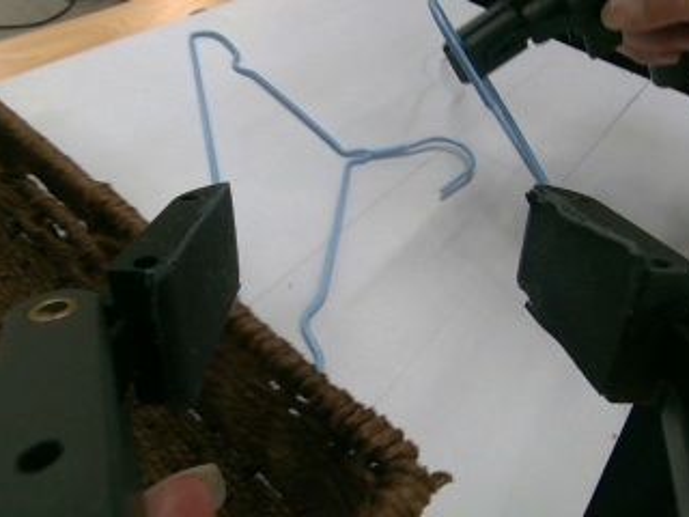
Measured from the camera, the point at (274, 490) is 0.211 m away.
As for the point at (640, 354) and the point at (97, 259), the farther away is the point at (97, 259).
From where the picture was taken, the point at (448, 166) is about 0.372 m away.
The point at (220, 67) is at a depth of 0.422 m.
In this image, the depth of the point at (504, 278) is roughly 0.308 m.
The depth of the point at (401, 136) is 0.389 m.
